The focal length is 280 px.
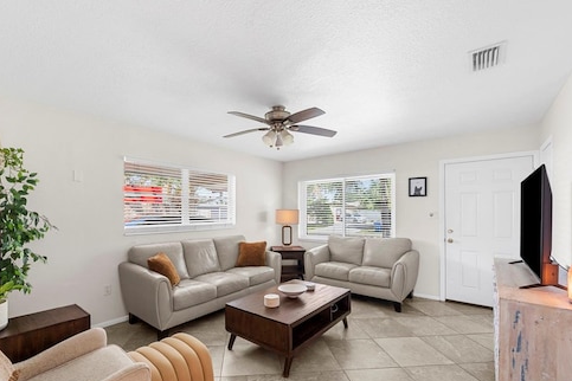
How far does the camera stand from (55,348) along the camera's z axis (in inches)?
56.2

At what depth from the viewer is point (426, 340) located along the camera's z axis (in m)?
2.74

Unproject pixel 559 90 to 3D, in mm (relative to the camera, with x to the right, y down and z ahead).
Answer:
(2351, -844, 2695)

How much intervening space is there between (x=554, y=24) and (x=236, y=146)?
3472 millimetres

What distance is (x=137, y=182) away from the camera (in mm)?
3357

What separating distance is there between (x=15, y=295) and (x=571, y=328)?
12.7ft

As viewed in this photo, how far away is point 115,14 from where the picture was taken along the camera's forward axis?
1.51 m

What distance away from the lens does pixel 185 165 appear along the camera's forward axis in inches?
153

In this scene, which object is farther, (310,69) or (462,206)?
(462,206)

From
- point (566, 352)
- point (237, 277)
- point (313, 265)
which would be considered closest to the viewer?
point (566, 352)

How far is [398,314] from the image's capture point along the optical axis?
11.3 feet

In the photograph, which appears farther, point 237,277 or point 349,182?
point 349,182

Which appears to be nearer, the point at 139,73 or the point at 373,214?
the point at 139,73

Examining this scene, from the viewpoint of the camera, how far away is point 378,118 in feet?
10.7

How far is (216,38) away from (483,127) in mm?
3493

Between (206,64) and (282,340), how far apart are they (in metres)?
2.15

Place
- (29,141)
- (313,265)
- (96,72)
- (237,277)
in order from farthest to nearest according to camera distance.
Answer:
(313,265) > (237,277) > (29,141) > (96,72)

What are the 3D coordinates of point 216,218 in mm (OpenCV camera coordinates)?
(-1166, 473, 4379)

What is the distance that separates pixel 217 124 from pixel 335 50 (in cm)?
181

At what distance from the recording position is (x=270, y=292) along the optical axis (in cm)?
273

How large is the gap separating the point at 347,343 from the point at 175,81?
111 inches

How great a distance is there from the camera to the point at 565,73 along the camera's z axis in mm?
2390

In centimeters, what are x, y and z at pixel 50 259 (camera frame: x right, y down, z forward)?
(-231, 68, 244)
